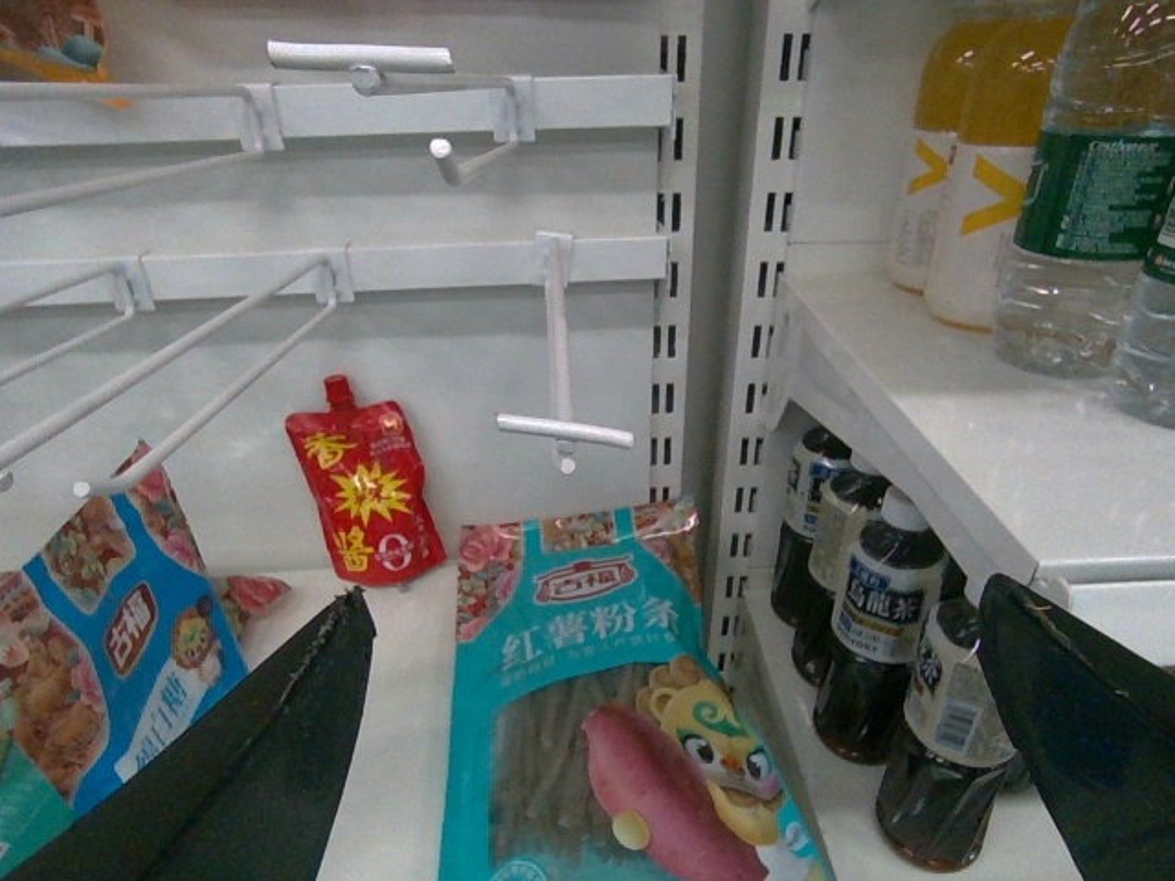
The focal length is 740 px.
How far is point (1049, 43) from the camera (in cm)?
36.6
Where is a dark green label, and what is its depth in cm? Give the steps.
Location: (1095, 197)
Edge pixels: (1093, 260), (1097, 135)
Size in the image = sqrt((1097 - 1093)**2 + (260 - 135)**2) = 125 px
Real size ~ 5.4 cm
Distance from the camera = focal length * real size / size in the image = 740 * 5.4 / 125 = 32.0 cm
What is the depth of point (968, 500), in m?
0.287
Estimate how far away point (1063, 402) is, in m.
0.351
